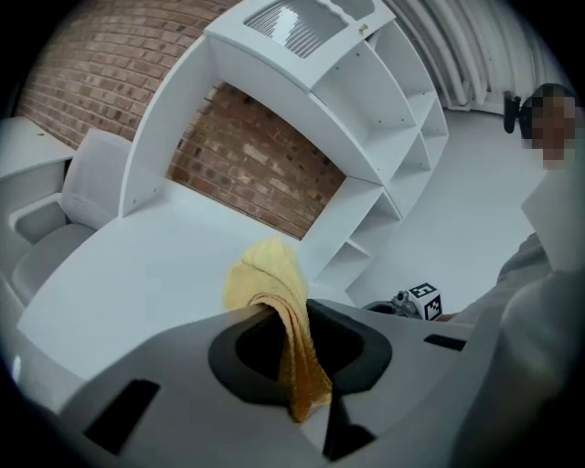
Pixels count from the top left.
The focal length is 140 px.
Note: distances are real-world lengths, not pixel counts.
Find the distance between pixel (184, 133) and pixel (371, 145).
around 0.826 m
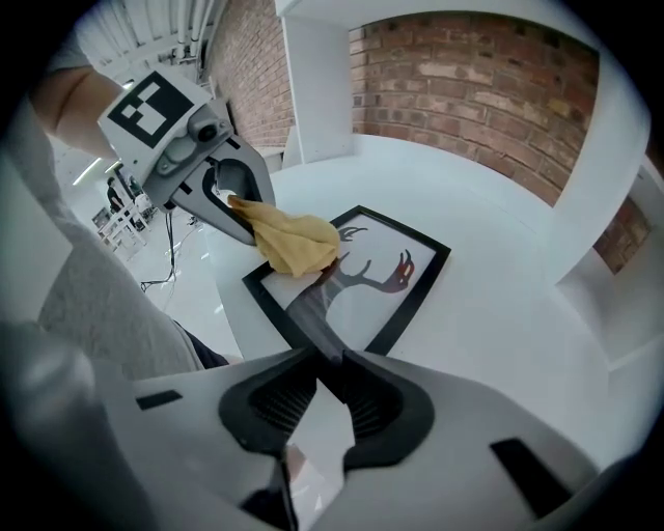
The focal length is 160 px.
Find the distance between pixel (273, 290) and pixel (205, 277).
around 1.451 m
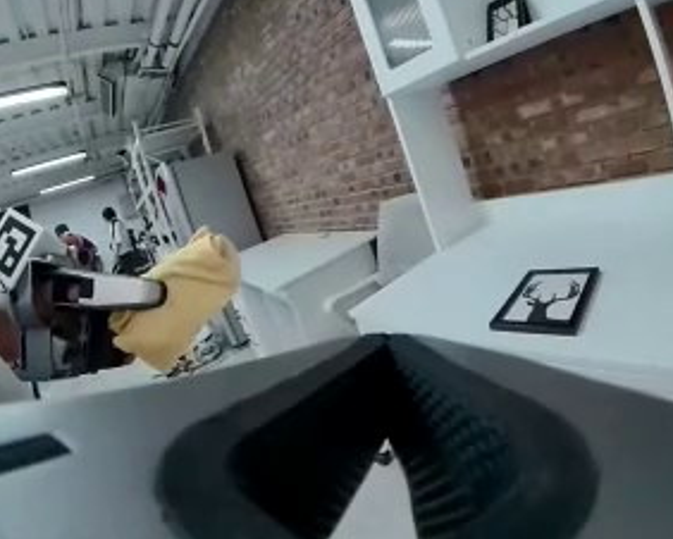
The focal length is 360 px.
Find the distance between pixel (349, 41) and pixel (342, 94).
around 0.256 m
